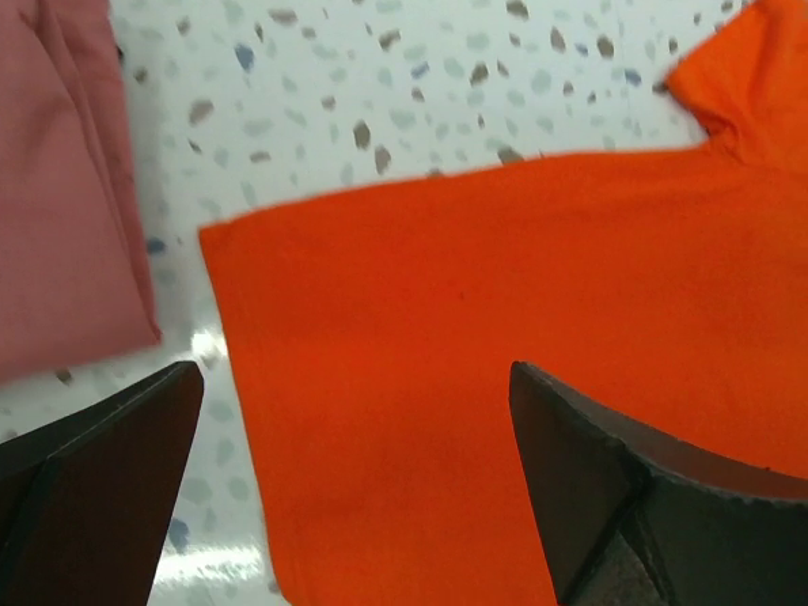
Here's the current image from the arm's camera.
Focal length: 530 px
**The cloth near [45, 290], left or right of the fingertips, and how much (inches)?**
6.5 to the left

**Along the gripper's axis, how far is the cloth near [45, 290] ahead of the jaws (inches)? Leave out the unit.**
3.9

